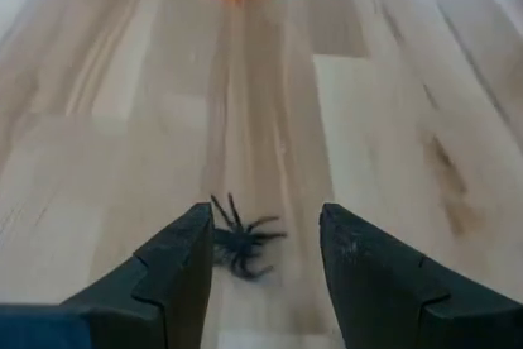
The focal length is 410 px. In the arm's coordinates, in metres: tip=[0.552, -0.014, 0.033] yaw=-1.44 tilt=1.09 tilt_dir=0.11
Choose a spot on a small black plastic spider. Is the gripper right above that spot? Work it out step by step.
Small black plastic spider: at (241, 243)
Spot straight below the gripper: (259, 286)
Error right in the picture ≈ -0.005 m
Error up in the picture ≈ 0.015 m
Picture right, in the arm's axes = (cos(yaw), sin(yaw)) = (cos(-1.44), sin(-1.44)) = (0.130, -0.991)
Picture up, in the arm's axes = (-sin(yaw), cos(yaw)) = (0.991, 0.130)
Move = error right × picture right + error up × picture up = -0.005 × (0.130, -0.991) + 0.015 × (0.991, 0.130) = (0.014, 0.007) m
Goal = tip + move = (0.552, -0.014) + (0.014, 0.007) = (0.566, -0.007) m
Length of the move = √(0.014² + 0.007²) = 0.016 m
Lined up (within 0.02 m)? 0.016 < 0.02, so yes
